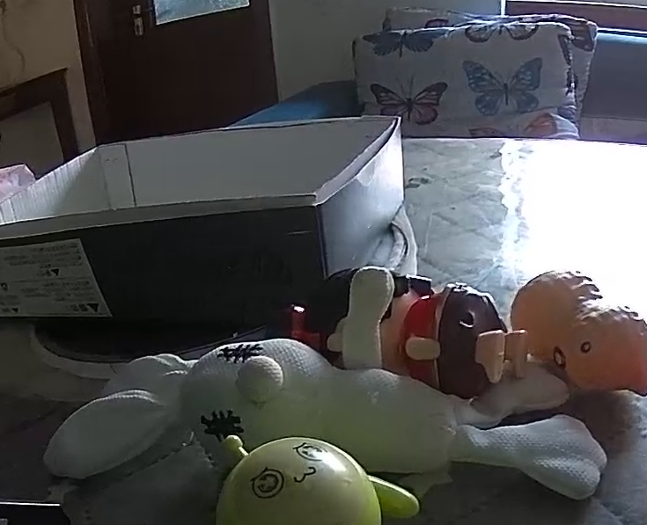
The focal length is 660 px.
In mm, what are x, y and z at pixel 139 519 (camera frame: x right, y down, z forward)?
(-75, 94, 234)

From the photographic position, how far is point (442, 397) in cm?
23.1

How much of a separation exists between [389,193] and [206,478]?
262mm

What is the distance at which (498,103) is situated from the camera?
1.660 meters

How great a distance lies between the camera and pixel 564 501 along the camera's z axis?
0.674ft

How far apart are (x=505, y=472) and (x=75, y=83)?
2.753 meters

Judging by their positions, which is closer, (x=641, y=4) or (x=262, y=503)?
(x=262, y=503)

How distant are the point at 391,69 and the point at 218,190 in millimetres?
1341

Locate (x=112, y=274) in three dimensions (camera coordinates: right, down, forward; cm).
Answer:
(-12.6, 0.2, 37.8)

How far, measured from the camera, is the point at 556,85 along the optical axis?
64.13 inches

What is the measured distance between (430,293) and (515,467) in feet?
0.277

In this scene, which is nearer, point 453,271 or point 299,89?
point 453,271

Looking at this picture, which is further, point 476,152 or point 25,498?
point 476,152

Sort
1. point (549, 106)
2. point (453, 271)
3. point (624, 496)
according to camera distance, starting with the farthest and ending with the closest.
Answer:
point (549, 106)
point (453, 271)
point (624, 496)

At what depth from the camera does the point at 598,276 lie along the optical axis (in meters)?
0.364

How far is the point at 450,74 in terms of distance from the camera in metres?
1.703

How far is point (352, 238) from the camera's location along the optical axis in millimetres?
379

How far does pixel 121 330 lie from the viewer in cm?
39.5

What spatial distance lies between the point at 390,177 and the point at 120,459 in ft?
0.903

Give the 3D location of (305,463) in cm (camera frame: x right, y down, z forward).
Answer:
(-0.6, 5.4, 17.4)

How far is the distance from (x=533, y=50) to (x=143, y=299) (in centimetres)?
151.9

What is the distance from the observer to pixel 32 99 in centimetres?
246.7

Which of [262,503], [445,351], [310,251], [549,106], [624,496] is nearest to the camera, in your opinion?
[262,503]
